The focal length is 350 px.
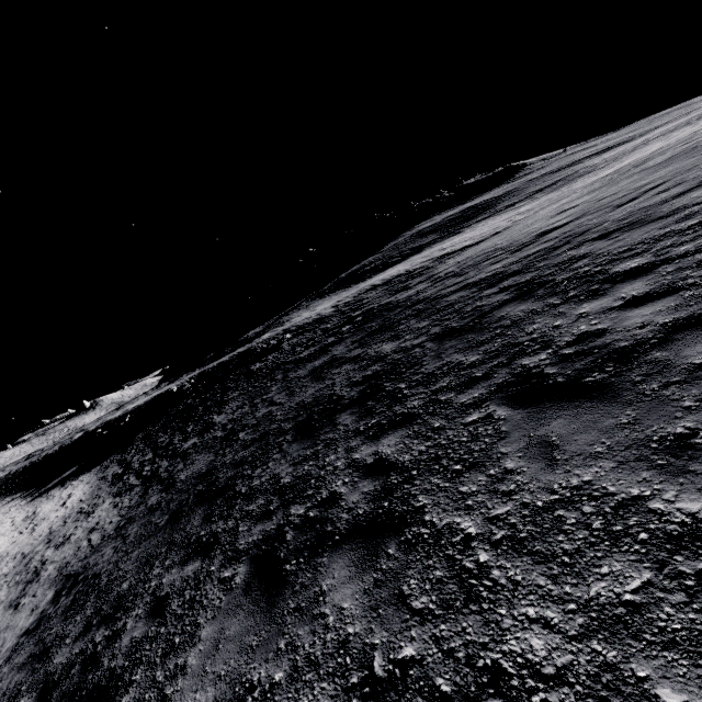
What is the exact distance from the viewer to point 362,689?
251 cm

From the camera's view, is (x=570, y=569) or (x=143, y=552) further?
(x=143, y=552)

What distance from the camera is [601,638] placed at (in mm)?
1930

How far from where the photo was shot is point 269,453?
870 centimetres

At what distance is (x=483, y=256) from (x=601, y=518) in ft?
45.2

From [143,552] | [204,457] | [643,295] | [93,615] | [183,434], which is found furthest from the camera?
[183,434]

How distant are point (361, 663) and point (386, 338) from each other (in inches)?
371

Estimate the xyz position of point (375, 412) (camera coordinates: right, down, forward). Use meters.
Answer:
(0.48, 1.21, 6.86)

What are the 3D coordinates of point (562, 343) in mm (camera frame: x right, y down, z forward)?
(2911, -98, 4840)

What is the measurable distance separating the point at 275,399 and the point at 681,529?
1273 centimetres

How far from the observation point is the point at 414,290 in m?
17.0

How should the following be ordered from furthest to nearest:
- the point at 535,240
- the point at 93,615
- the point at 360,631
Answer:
1. the point at 535,240
2. the point at 93,615
3. the point at 360,631

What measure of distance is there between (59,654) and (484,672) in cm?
805

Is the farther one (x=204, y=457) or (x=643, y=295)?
(x=204, y=457)

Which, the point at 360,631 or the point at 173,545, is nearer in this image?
the point at 360,631

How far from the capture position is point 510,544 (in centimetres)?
277

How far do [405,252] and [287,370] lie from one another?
3175 centimetres

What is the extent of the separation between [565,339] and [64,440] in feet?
182

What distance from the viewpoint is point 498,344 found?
6102 mm

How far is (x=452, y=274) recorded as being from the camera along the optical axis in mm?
14805

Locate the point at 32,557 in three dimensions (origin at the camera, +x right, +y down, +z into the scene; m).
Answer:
(-12.26, 7.95, 13.50)

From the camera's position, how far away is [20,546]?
1557cm

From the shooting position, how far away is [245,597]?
4.34 m
